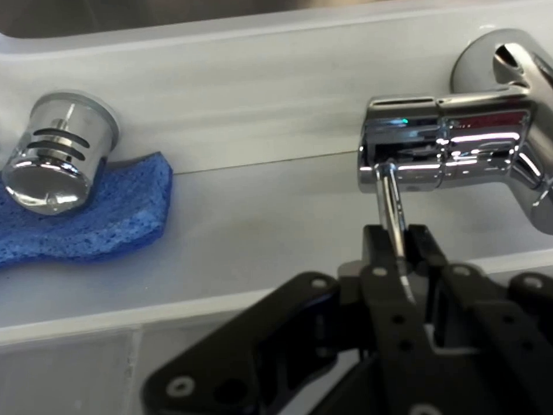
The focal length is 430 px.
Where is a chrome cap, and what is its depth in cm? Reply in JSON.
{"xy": [49, 176], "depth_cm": 20.8}
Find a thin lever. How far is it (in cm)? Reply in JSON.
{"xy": [388, 196], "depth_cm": 18.9}
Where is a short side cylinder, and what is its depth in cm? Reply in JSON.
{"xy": [436, 144], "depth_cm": 20.1}
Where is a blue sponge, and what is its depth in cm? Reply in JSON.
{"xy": [133, 199], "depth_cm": 23.8}
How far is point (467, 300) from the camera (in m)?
0.109
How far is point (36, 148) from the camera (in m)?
0.206
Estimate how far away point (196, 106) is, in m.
0.253
